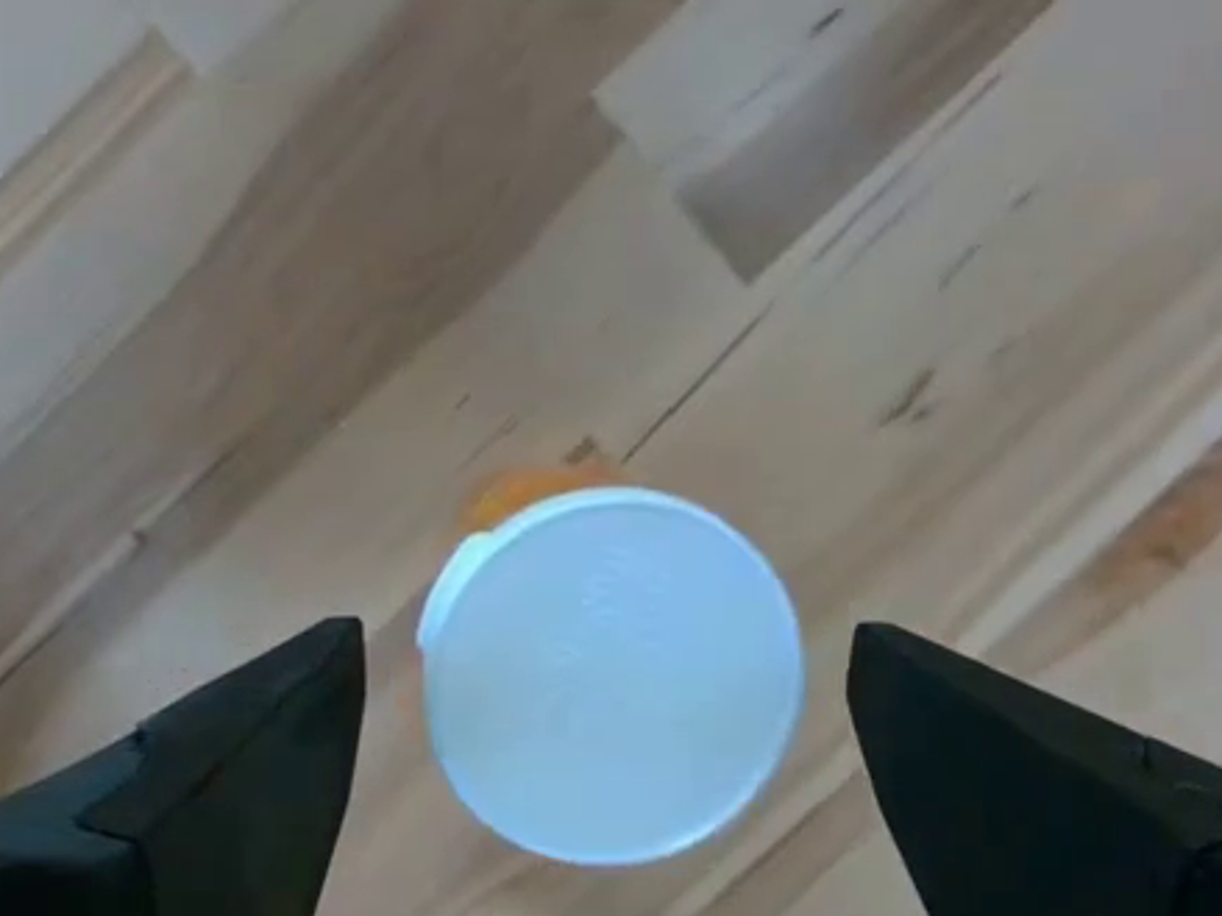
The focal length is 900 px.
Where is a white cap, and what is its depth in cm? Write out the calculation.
Position in the image: (608, 622)
Endpoints: (591, 488), (636, 861)
Size in pixels = sqrt((636 - 591)**2 + (861 - 488)**2) = 376 px
Physical size ~ 4.9 cm
Depth = focal length * physical size / size in pixels = 900 * 4.9 / 376 = 11.7 cm
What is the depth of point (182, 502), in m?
0.165
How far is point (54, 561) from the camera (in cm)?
16.5
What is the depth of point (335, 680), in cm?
9.2
